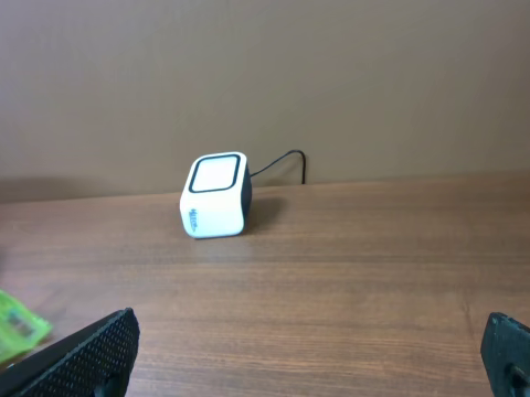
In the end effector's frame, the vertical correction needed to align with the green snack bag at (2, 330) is 20 centimetres down.
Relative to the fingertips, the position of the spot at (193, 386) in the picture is lower.
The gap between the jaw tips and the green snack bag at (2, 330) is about 41 centimetres.
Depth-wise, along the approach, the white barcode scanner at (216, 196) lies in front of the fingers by 38 centimetres.
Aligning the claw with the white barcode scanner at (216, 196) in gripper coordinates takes 13 centimetres to the left and 13 centimetres down.
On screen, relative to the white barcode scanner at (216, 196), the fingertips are lower.
